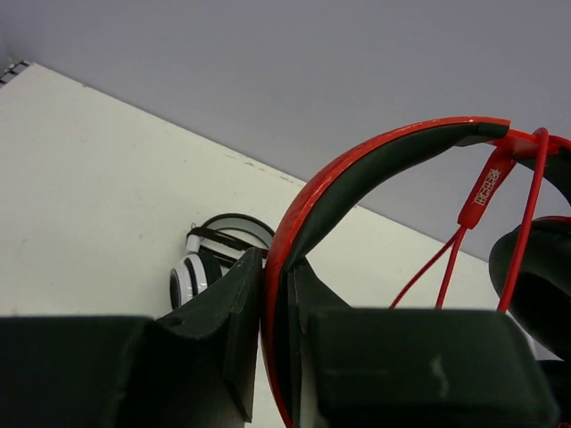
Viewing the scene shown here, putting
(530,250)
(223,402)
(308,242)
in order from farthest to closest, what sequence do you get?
(530,250), (308,242), (223,402)

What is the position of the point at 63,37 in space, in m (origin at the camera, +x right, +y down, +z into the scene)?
(-0.366, -0.295, 0.562)

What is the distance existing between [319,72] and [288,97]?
6.8 cm

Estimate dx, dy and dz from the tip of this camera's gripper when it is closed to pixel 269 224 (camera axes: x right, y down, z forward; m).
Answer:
(-0.026, -0.006, 0.470)

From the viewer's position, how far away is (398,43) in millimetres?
474

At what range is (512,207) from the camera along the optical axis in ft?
2.17

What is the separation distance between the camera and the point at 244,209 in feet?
2.02

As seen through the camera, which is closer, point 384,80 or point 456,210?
point 384,80

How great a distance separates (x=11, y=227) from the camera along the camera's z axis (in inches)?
17.92

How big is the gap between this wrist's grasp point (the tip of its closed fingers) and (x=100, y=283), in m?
0.40

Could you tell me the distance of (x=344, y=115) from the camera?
0.58 meters

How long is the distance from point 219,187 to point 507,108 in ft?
1.56

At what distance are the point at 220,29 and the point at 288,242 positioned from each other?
49.2 cm

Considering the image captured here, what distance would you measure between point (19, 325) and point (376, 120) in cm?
59.2

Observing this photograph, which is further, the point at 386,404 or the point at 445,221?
the point at 445,221

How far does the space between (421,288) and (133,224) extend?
1.753 feet

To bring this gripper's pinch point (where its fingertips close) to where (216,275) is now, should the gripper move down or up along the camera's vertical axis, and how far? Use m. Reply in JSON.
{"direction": "down", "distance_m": 0.053}

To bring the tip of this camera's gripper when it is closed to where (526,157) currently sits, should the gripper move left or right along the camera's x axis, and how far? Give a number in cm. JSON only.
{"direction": "right", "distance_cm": 11.0}

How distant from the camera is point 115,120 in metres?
0.61

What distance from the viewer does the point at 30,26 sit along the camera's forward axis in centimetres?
55.7

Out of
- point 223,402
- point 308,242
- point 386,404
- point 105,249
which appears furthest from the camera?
point 105,249

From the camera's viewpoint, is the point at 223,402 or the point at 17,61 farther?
the point at 17,61

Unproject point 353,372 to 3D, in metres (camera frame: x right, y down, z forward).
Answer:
(0.006, 0.014, 0.031)

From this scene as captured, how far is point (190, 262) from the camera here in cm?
43.4

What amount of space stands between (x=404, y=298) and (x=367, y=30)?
456 mm

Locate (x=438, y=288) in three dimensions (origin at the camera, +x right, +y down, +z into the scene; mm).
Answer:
(303, 141, 697)

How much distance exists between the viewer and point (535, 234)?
16.0cm
